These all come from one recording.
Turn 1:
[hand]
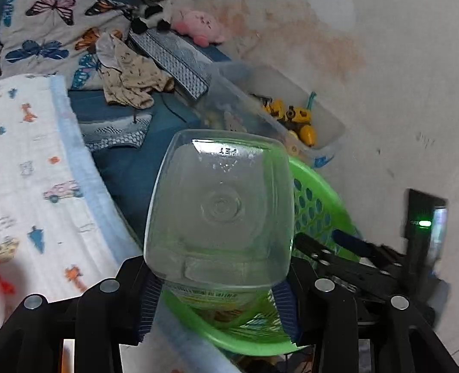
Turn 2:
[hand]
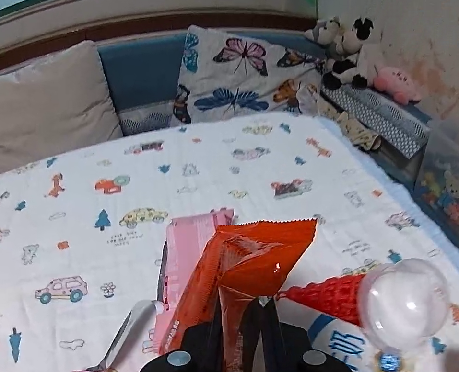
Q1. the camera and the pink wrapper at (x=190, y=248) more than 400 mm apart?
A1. no

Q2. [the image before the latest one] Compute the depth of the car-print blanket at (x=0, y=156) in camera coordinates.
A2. around 248 mm

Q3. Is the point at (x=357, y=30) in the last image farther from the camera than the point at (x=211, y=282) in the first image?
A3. yes

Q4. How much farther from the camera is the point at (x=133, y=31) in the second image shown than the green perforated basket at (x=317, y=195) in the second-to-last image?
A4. 809 mm

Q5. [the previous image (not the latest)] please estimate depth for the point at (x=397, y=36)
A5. around 595 mm

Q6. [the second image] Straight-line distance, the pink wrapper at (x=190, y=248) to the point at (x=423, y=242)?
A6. around 259 mm

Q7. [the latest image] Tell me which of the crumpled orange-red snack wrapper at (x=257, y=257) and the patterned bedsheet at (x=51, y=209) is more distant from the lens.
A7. the patterned bedsheet

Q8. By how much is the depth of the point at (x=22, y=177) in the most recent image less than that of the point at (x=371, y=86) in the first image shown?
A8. 362 mm

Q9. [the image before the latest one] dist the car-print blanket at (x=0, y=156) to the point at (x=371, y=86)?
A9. around 943 mm

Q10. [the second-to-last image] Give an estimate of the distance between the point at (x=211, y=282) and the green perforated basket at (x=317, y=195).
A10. around 324 mm

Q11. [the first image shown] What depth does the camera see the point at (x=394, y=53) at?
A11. around 629 mm

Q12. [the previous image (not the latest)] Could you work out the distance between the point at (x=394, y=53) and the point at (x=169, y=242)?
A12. around 872 mm

